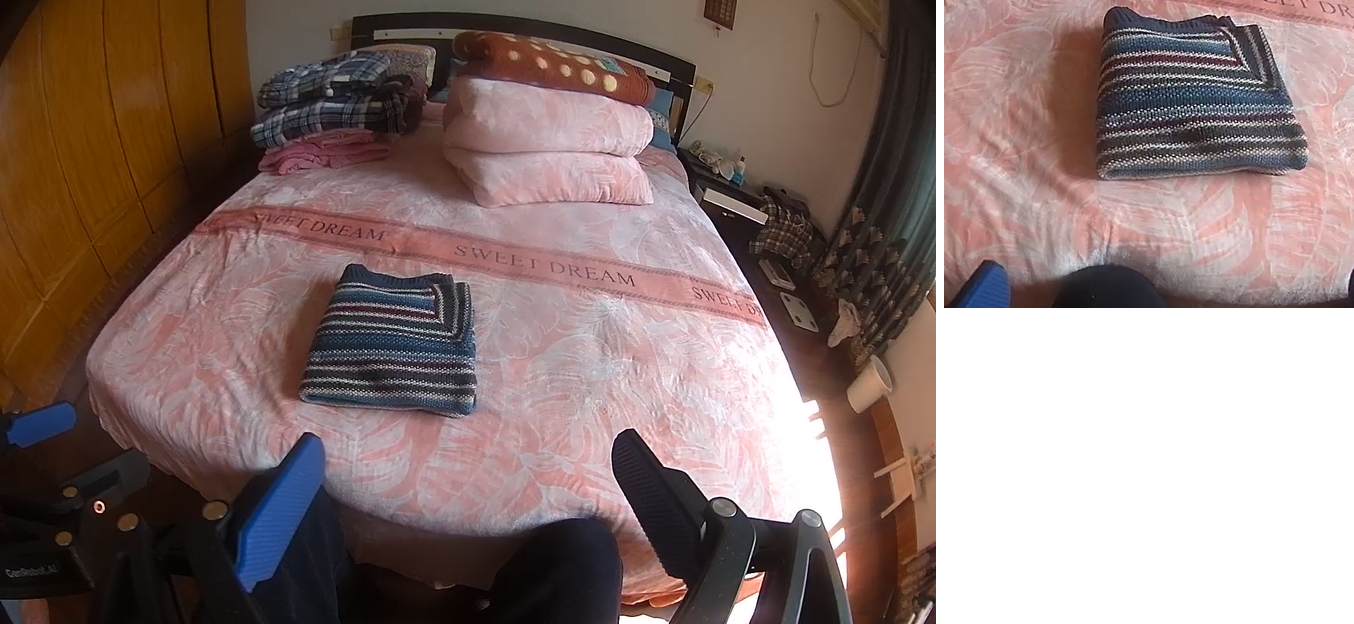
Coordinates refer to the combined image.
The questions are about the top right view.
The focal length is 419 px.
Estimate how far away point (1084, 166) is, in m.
0.508
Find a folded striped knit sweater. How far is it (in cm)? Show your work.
Pixel: (1197, 96)
Edges: (1098, 93), (1286, 88)
Size in the image = √((1286 − 1098)² + (93 − 88)²) = 188 px
Real size ≈ 25.2 cm
Distance from the camera = focal length × real size / size in the image = 419 × 25.2 / 188 = 56.2 cm
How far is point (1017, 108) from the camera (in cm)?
55.1
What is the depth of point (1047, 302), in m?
0.458
